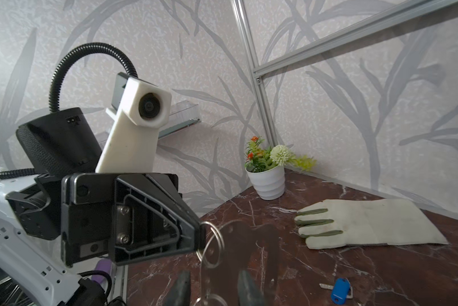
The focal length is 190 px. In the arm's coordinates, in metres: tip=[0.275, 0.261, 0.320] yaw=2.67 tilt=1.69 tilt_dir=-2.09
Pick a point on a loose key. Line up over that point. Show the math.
Loose key: pixel (340, 288)
Where the gripper would land: below the picture
Error right in the picture ≈ 0.139 m
Error up in the picture ≈ 0.196 m
Picture right, in the arm's axes = (cos(yaw), sin(yaw)) = (cos(2.67), sin(2.67)) = (-0.891, 0.454)
Picture up, in the arm's axes = (-sin(yaw), cos(yaw)) = (-0.454, -0.891)
Move = error right × picture right + error up × picture up = 0.139 × (-0.891, 0.454) + 0.196 × (-0.454, -0.891) = (-0.213, -0.112) m
New position = tip + move = (0.275, 0.261) + (-0.213, -0.112) = (0.062, 0.149) m
Distance to move = √((-0.213)² + (-0.112)²) = 0.241 m
Lined up before the move (within 0.02 m)? 0.241 ≥ 0.02, so no
